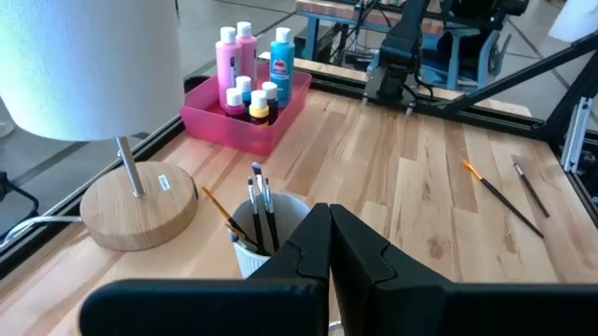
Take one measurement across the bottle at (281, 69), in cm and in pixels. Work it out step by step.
Physical span ≈ 15.6 cm
Edges: (280, 106), (283, 28)
Apparent span = √((283 - 280)² + (106 - 28)²) = 78 px
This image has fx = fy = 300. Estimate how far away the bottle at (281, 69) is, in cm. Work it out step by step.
Depth = focal length × physical span / apparent span = 300 × 15.6 / 78 = 60.0 cm
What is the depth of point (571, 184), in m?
0.563
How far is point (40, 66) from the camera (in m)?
0.218
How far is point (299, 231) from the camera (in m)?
0.082
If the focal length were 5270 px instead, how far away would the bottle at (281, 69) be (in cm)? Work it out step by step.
Depth = focal length × physical span / apparent span = 5270 × 15.6 / 78 = 1054.0 cm
